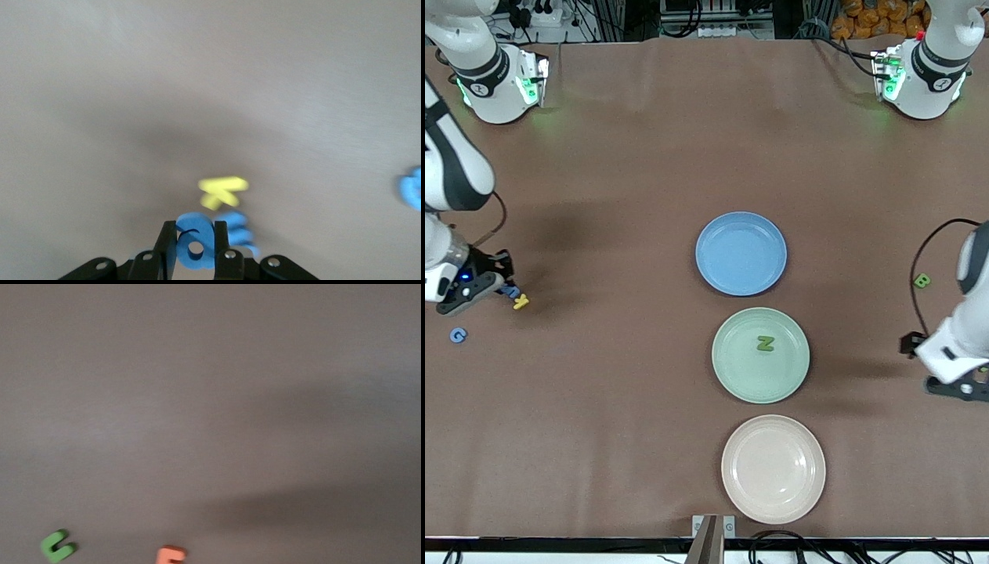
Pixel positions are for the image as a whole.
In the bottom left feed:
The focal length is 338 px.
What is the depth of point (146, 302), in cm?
25.8
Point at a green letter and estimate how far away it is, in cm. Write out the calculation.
Location: (49, 546)
Endpoints: (51, 535), (65, 558)
Apparent size = sqrt((65 - 51)**2 + (558 - 535)**2) = 27 px
Actual size ~ 2.4 cm
Depth = focal length * actual size / apparent size = 338 * 2.4 / 27 = 30.0 cm
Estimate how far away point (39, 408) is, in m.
0.280
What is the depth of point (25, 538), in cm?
30.1
